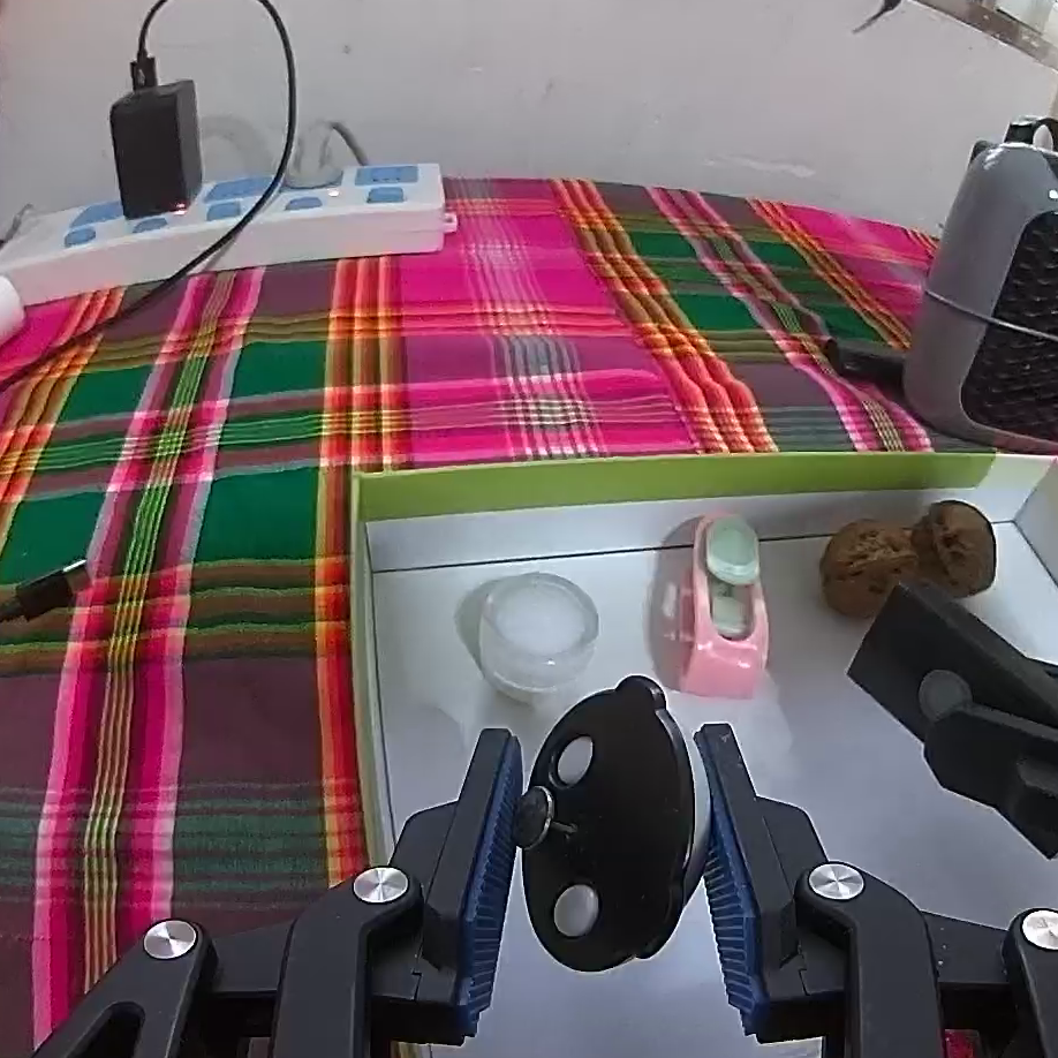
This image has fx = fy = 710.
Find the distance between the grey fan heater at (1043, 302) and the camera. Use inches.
8.8 inches
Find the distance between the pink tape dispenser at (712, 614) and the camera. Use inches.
6.6 inches
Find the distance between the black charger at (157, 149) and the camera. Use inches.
9.8 inches
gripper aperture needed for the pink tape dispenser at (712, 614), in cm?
2.1 centimetres
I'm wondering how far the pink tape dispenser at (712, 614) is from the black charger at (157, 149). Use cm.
33.2 centimetres
